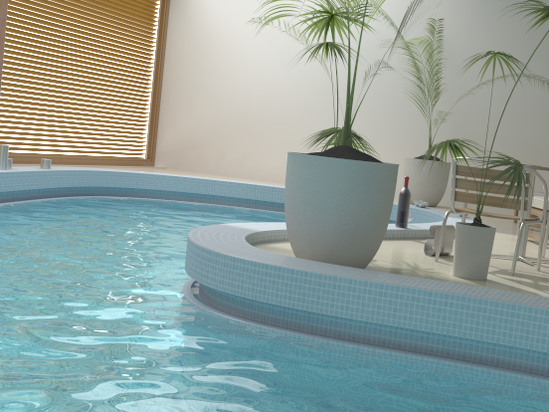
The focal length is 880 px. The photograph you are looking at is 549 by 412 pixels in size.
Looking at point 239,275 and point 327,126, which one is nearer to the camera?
point 239,275

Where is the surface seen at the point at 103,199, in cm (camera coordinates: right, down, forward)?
(-208, -8, 1088)

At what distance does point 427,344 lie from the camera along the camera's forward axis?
4.32 m

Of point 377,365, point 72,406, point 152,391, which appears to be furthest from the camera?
point 377,365

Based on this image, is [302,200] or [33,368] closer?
[33,368]

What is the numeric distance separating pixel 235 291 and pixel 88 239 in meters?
2.85

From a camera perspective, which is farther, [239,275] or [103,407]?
[239,275]

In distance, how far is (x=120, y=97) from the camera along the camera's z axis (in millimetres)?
14303

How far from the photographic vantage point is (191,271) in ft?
16.6

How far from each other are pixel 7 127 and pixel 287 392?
934 centimetres

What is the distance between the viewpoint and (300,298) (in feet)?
14.6

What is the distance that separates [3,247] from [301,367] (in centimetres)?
324

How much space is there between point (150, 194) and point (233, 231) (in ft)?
19.8

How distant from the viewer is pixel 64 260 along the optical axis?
6040mm

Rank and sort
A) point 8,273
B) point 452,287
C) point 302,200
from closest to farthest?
point 452,287 < point 302,200 < point 8,273

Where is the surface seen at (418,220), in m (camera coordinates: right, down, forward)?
(1.69, 0.17, 10.30)

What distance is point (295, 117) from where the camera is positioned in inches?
555

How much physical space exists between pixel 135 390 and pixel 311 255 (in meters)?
1.93

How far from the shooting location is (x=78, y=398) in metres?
3.11

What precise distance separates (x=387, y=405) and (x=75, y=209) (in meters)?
6.54

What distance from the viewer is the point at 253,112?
47.1ft

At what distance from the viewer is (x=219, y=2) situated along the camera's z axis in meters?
14.5

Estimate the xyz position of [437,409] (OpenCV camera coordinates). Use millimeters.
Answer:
(633, 792, 3399)
